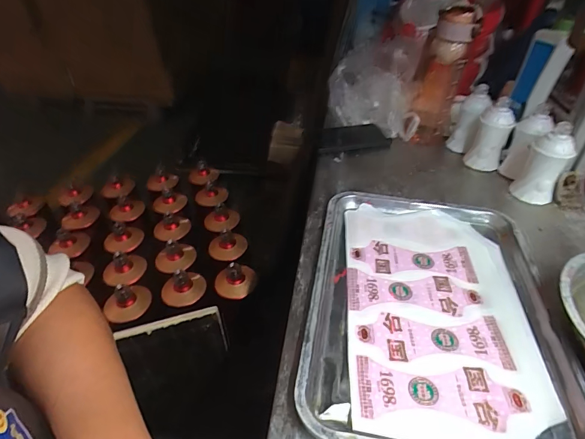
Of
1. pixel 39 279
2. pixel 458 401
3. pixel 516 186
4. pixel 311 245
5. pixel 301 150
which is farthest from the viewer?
pixel 301 150

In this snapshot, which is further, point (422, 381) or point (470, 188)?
point (470, 188)

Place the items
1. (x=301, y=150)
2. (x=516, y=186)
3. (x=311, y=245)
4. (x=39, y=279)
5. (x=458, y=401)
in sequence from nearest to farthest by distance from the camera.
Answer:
(x=39, y=279) → (x=458, y=401) → (x=311, y=245) → (x=516, y=186) → (x=301, y=150)

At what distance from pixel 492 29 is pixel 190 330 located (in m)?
0.853

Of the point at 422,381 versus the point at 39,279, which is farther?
the point at 422,381

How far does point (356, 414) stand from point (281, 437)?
0.215ft

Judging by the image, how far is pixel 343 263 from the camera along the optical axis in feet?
1.484

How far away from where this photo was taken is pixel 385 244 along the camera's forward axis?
479mm

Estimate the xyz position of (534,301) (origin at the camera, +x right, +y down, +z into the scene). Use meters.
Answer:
(0.276, 0.093, 0.414)

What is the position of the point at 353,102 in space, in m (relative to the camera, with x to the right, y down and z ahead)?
(0.122, -0.236, 0.731)

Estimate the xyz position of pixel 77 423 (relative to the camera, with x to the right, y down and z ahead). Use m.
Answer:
(-0.137, 0.130, 0.231)

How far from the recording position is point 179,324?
50.6 centimetres

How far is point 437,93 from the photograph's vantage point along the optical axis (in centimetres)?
65.6

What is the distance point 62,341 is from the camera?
281 mm

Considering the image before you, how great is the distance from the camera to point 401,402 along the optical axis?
0.324 metres

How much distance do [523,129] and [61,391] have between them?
68.0cm

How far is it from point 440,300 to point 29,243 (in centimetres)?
41.1

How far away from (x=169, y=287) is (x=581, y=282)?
0.608 m

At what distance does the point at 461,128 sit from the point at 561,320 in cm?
41.2

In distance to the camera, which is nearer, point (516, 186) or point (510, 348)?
point (510, 348)

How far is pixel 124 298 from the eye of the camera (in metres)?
0.632

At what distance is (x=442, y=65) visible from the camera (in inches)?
24.93

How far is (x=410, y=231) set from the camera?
0.508 meters
